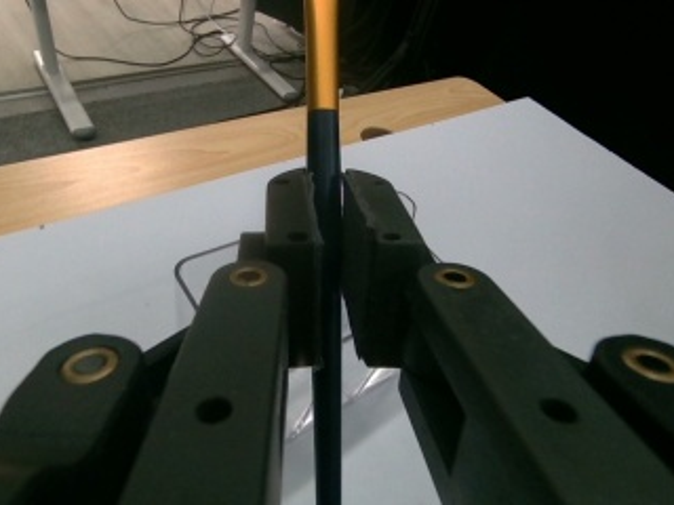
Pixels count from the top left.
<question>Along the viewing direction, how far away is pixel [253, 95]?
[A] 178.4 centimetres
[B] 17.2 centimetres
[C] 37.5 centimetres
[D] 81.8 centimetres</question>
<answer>A</answer>
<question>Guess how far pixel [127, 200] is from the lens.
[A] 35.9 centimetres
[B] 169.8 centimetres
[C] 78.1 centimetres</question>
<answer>A</answer>
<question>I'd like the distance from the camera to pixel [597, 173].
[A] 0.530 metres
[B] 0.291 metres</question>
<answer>A</answer>
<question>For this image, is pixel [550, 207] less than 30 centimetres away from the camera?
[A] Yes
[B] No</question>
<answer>B</answer>
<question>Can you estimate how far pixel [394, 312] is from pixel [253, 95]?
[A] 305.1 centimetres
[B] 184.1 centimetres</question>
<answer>B</answer>
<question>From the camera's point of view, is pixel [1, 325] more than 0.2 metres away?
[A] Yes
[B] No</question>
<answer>A</answer>
